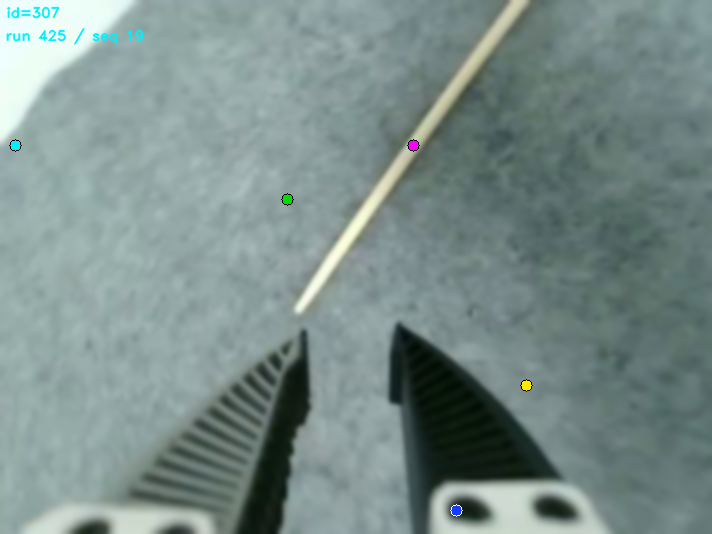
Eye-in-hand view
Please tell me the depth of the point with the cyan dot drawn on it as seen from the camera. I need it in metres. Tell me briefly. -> Looks like 0.297m.
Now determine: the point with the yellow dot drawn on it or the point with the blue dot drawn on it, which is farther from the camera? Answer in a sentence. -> The more distant is the point with the yellow dot drawn on it.
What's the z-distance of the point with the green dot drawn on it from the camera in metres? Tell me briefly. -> About 0.238m.
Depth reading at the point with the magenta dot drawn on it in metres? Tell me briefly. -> Approximately 0.220m.
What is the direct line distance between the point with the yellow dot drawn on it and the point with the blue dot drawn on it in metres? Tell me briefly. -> About 0.134m.
